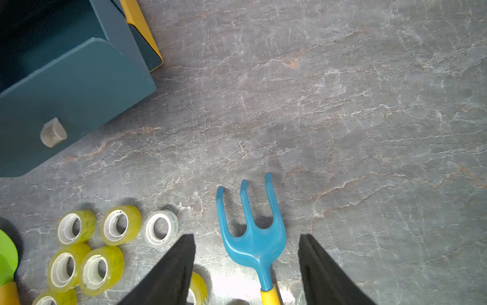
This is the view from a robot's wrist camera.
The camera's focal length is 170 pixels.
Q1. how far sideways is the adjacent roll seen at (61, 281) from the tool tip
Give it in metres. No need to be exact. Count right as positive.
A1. -0.23

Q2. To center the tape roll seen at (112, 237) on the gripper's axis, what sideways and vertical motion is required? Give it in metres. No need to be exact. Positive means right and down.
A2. -0.17, 0.11

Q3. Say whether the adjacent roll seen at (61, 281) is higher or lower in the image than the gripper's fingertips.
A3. lower

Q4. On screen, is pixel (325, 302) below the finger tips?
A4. yes

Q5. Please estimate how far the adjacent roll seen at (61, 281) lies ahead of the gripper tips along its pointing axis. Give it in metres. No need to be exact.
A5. 0.06

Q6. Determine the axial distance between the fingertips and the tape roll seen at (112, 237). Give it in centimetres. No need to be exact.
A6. 9

